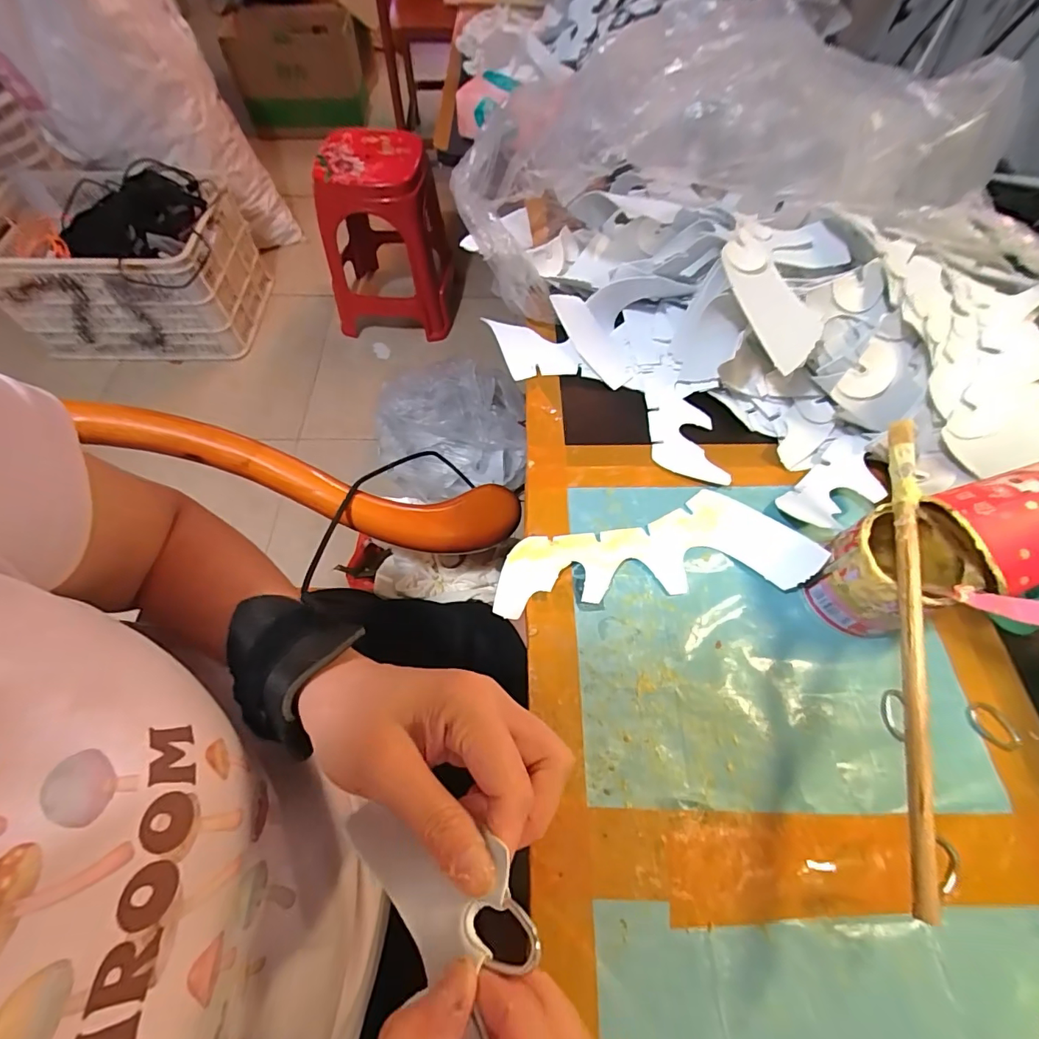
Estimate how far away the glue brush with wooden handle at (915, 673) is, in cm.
24.8
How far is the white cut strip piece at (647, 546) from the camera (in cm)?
34.2
